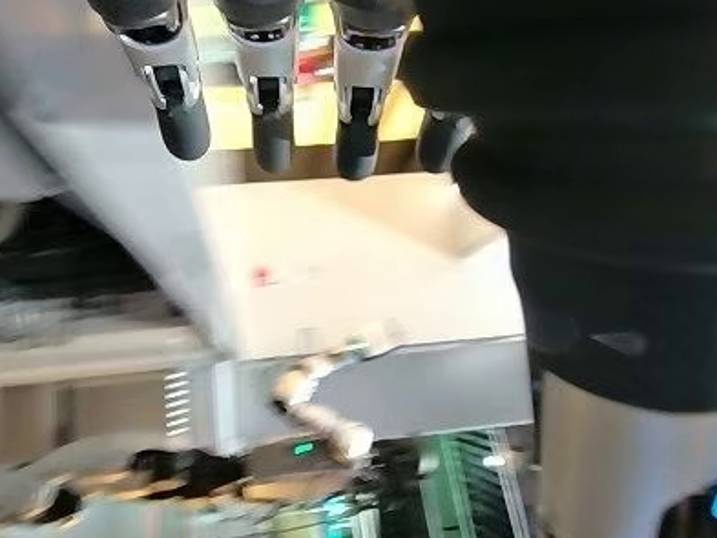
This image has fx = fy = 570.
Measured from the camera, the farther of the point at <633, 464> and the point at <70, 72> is the point at <70, 72>.
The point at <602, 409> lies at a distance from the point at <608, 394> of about 0.3 cm.
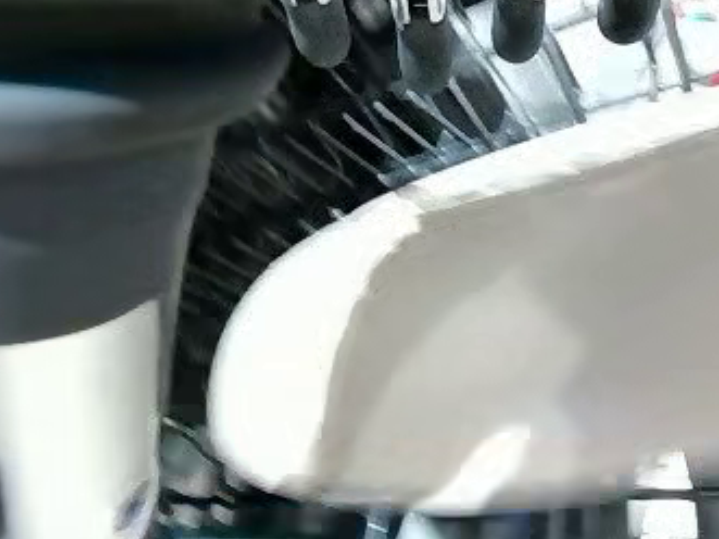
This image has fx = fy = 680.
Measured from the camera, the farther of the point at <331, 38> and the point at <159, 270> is the point at <331, 38>.
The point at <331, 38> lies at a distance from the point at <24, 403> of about 12.3 cm.
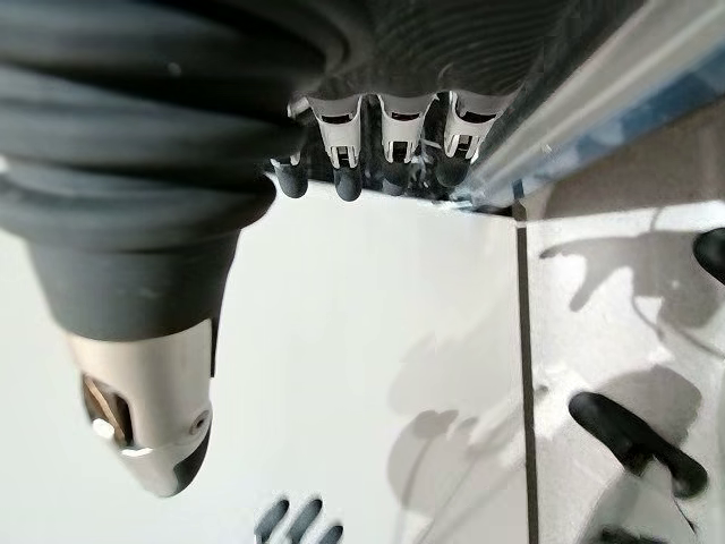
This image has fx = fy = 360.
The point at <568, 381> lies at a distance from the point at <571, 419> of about 6.3 cm.
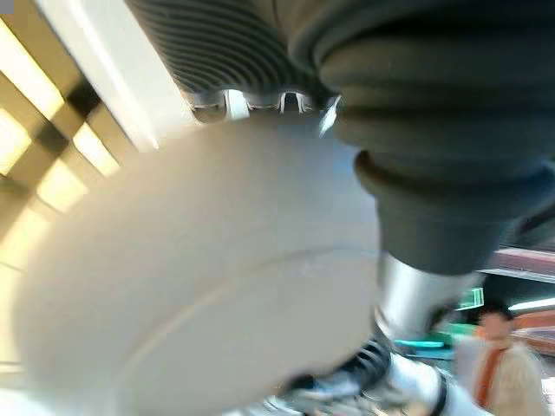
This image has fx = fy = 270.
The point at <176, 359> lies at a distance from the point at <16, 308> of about 6.7 cm.
